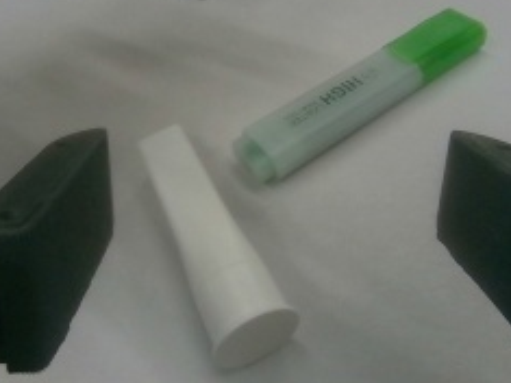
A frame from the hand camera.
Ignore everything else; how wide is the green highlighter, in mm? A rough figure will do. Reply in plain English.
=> The green highlighter: about 22mm.
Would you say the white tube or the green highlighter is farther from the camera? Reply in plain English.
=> The green highlighter.
